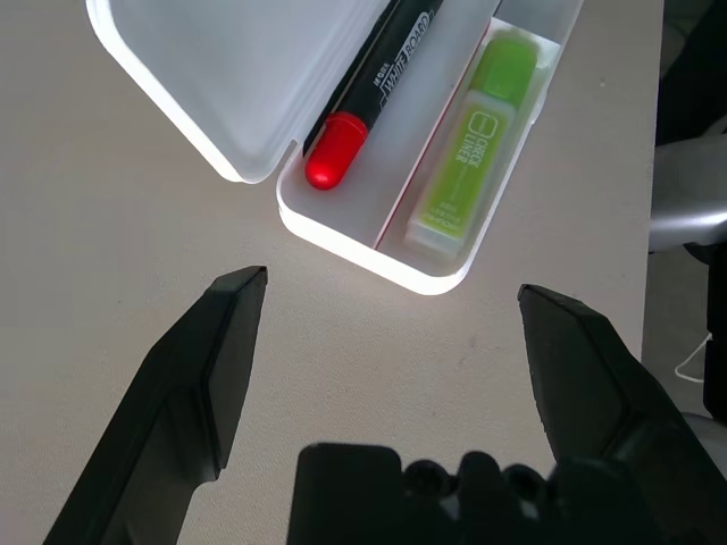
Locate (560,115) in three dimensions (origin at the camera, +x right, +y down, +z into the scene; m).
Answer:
(0.096, -0.077, 0.217)

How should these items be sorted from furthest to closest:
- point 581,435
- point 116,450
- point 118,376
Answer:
point 118,376 > point 581,435 > point 116,450

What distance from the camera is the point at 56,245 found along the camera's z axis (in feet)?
0.616

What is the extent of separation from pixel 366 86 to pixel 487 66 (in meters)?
0.059

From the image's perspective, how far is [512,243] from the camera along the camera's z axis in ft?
0.639

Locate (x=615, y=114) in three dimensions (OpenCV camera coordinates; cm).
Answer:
(12.3, -7.8, 21.7)

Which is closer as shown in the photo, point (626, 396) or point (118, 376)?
point (626, 396)

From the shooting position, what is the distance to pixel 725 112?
849 millimetres

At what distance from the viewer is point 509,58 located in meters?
0.210

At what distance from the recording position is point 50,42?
0.221 m

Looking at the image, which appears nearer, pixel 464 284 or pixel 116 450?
pixel 116 450

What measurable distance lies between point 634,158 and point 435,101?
0.318ft

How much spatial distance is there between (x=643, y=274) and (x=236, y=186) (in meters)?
0.180

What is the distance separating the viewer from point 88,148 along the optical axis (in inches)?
7.99

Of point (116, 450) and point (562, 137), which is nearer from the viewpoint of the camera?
point (116, 450)

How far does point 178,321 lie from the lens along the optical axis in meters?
0.089

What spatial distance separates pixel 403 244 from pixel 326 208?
3.6cm

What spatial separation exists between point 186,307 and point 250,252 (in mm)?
34

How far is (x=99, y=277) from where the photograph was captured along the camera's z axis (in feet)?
0.603

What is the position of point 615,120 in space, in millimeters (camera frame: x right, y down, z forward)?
(123, -74, 216)

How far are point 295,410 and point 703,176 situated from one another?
14.76 inches

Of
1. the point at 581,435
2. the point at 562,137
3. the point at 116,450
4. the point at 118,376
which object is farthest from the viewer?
the point at 562,137

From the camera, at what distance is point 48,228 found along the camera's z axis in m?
0.190
